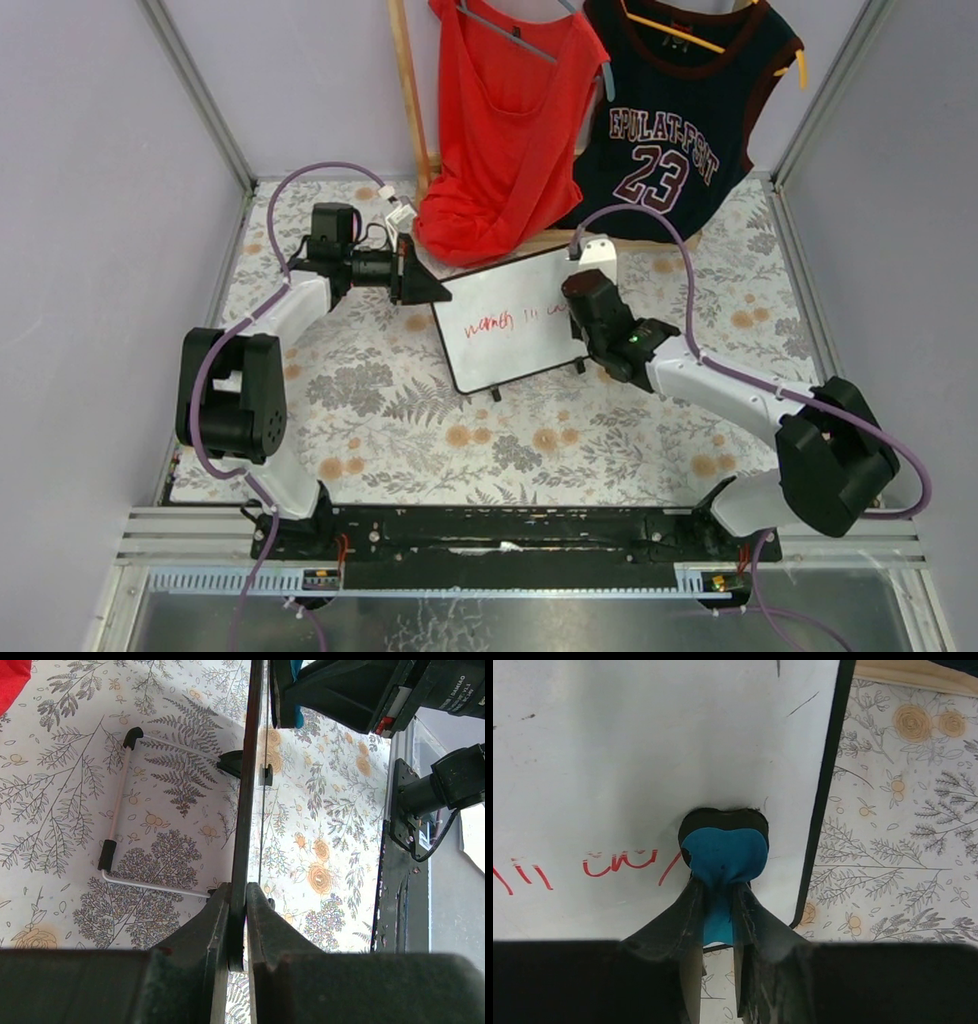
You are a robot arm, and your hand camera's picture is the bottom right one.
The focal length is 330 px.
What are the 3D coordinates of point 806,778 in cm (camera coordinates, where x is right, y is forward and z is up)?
(3.0, 14.1, 2.7)

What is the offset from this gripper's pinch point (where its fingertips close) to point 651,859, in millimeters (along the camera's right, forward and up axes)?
(-32, 6, 11)

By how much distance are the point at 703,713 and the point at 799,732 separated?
37 millimetres

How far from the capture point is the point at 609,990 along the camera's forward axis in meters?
0.033

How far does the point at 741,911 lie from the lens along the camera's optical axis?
104mm

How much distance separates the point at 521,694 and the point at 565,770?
28mm

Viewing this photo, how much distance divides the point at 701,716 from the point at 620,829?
5.8 centimetres

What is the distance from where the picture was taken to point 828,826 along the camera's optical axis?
0.290m

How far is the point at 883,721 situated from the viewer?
1.027 ft

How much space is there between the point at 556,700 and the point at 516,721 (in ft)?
0.052

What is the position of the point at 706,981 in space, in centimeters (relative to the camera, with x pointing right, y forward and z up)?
(-2.3, 25.5, -10.9)

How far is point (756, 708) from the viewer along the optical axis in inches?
4.68

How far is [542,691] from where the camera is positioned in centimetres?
10.2

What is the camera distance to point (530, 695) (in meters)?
0.102

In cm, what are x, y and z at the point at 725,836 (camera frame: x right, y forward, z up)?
(-0.4, 12.4, 0.2)

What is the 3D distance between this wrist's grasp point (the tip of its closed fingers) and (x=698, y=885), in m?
0.021

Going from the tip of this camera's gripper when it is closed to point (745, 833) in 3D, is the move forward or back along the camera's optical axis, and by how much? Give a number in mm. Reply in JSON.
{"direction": "back", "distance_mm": 25}

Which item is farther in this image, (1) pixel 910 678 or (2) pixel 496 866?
(1) pixel 910 678

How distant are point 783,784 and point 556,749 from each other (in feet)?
0.290

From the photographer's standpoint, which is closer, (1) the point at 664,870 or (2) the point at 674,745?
(2) the point at 674,745

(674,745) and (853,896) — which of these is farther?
(853,896)

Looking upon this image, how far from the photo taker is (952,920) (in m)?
0.293

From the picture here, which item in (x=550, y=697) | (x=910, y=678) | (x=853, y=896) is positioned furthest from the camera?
(x=910, y=678)

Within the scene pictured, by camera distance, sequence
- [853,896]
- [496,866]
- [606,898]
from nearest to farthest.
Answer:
[496,866], [606,898], [853,896]

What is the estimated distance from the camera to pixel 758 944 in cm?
7.7

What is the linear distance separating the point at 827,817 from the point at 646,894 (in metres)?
0.182

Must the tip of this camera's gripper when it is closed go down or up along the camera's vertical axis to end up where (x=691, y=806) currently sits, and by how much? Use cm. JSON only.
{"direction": "up", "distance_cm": 3.4}
